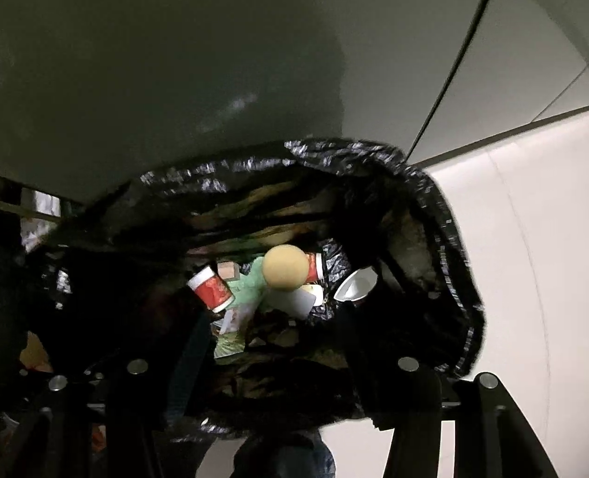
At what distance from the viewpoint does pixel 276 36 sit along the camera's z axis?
140 millimetres

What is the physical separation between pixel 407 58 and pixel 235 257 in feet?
1.52

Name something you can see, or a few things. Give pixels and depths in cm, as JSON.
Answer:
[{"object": "white cup", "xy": [356, 284], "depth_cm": 50.8}]

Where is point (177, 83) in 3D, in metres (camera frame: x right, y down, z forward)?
(-0.071, -0.097, 0.148)

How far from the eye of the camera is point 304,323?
540 millimetres

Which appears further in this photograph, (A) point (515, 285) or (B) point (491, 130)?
(A) point (515, 285)

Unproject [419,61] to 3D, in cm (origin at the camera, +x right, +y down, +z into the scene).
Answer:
(11.4, -15.6, 20.1)

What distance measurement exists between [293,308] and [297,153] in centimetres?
38.6

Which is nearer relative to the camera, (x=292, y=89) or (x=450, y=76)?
(x=292, y=89)

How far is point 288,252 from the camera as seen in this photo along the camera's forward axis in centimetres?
52.2

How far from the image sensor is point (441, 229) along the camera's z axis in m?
0.20

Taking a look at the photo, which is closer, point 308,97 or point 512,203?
point 308,97

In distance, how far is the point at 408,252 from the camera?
0.926 feet

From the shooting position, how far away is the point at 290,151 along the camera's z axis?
0.22 m

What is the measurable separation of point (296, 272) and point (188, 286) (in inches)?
8.41

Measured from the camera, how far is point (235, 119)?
21.0cm

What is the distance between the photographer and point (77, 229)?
0.22 m

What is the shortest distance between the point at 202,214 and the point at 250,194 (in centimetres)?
5.2
